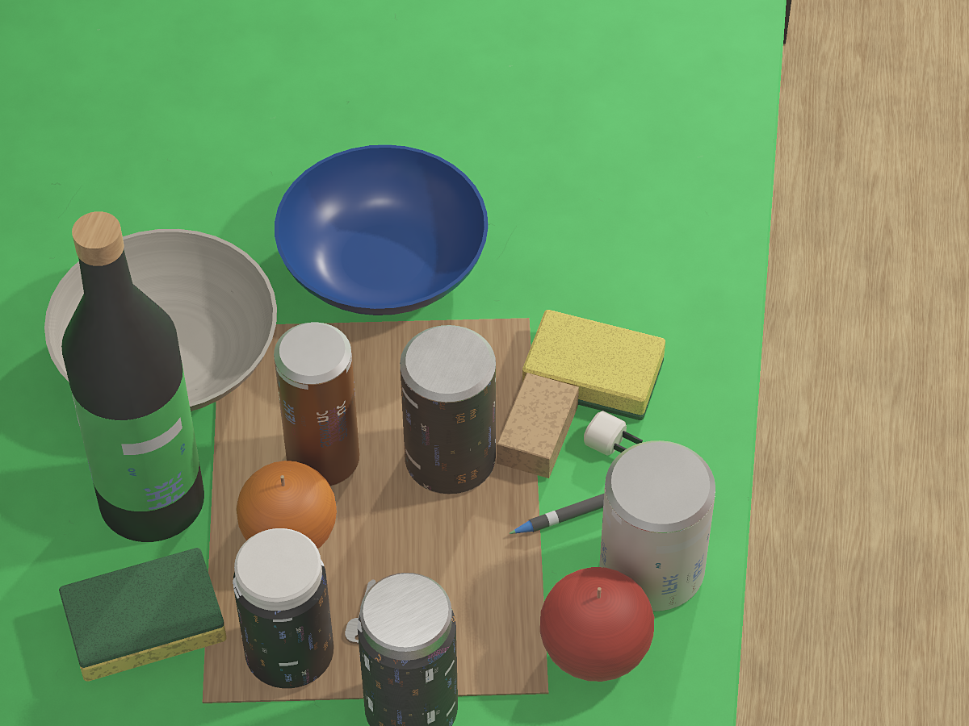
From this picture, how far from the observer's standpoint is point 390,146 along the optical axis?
1.875 metres

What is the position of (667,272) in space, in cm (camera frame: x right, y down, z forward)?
(14.1, -7.0, 185.6)

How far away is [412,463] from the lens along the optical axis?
1719 mm

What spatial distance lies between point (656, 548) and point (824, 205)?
1.467 metres

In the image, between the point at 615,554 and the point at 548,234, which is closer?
the point at 615,554

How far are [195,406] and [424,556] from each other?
198 mm

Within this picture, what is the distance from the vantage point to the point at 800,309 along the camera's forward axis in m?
2.904

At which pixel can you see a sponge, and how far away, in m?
(142, 614), 1.643 m

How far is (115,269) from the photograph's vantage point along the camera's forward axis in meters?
1.506

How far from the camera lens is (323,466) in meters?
1.710

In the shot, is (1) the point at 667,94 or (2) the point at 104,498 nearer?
(2) the point at 104,498

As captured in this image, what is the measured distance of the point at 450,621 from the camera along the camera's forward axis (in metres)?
1.523

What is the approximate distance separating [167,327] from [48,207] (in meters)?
0.363

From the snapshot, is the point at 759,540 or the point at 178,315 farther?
the point at 759,540

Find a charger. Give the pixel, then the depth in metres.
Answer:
(607, 434), 1.739 metres

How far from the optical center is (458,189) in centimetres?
186.4

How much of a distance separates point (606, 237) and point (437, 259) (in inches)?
5.28

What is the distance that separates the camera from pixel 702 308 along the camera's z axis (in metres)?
1.835

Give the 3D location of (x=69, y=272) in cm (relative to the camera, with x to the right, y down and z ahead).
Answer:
(-31.0, -6.8, 179.8)
